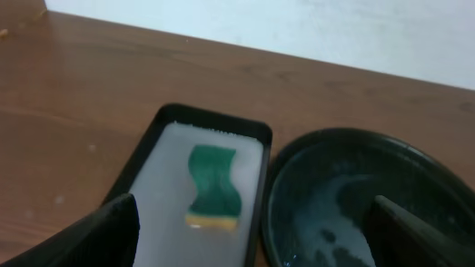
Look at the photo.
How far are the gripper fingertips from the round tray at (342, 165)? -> approximately 42.7 cm
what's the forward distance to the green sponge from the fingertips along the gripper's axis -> approximately 20.4 cm
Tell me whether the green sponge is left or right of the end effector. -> left
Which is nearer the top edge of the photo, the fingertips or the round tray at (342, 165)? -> the round tray at (342, 165)
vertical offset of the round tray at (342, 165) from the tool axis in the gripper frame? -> down by 23.3 cm
